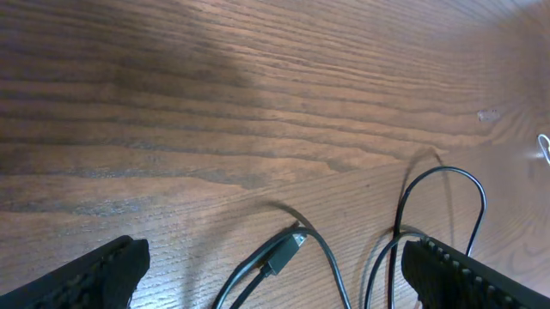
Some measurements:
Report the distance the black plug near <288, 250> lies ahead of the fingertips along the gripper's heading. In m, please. Approximately 0.076 m.
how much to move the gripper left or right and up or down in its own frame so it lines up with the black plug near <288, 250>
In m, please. You'd move 0.008 m right and 0.075 m down.
